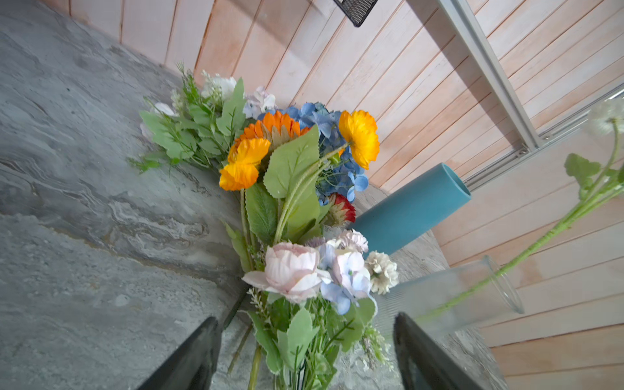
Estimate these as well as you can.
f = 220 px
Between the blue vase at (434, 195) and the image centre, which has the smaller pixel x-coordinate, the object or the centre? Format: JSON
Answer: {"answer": "the centre"}
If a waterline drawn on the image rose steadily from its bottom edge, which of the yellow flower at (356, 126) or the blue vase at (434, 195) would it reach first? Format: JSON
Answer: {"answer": "the blue vase"}
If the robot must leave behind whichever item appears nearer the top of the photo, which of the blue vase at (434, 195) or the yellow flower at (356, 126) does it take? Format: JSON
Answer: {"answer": "the blue vase"}
